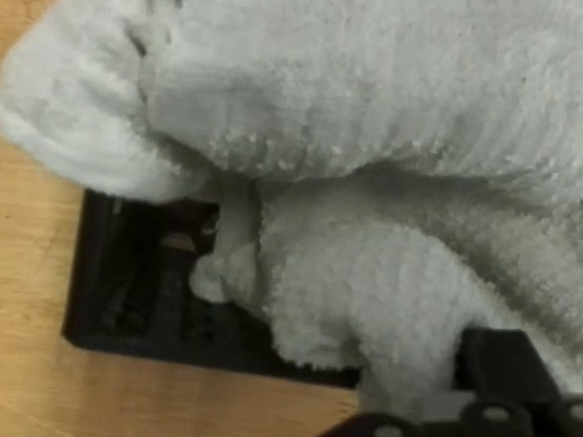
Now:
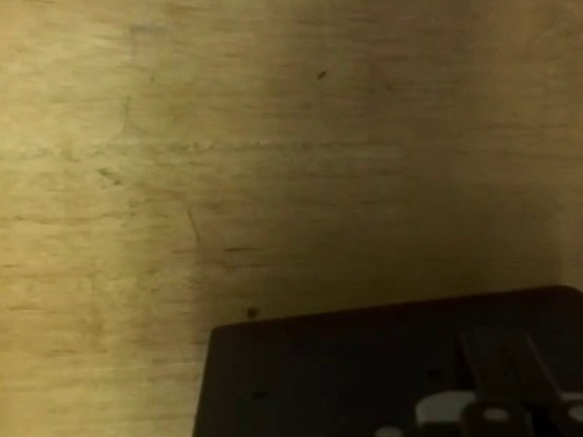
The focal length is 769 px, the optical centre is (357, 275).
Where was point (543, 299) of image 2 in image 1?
hidden
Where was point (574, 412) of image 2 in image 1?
on the gripper
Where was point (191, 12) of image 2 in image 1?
out of view
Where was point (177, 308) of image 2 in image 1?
hidden
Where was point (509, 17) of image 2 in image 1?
out of view
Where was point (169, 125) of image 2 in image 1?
out of view
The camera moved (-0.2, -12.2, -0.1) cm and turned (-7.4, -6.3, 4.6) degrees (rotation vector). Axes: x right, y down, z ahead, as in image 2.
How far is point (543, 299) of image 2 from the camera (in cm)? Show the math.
In image 1: hidden, so can't triangulate
Depth by eye ≈ 28.0 cm
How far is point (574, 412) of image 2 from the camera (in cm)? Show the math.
In image 1: it moves with the camera, so can't triangulate
Depth by eye ≈ 12.2 cm
